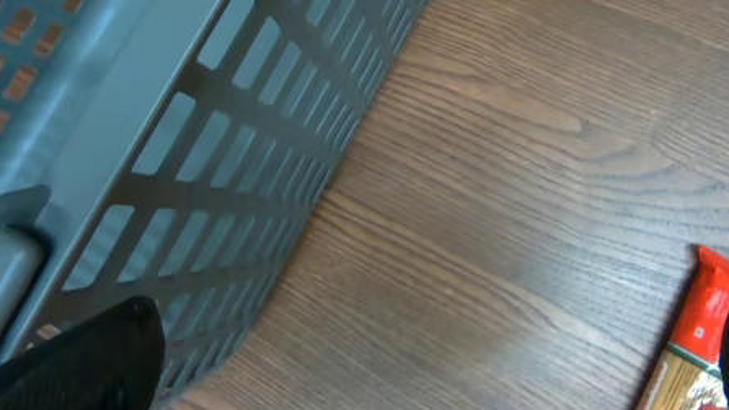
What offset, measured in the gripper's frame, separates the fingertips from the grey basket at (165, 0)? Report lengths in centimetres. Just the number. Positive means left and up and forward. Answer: 5.9, 4.8, 4.8
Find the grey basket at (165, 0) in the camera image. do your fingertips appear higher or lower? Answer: lower
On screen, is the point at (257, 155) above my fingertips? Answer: yes
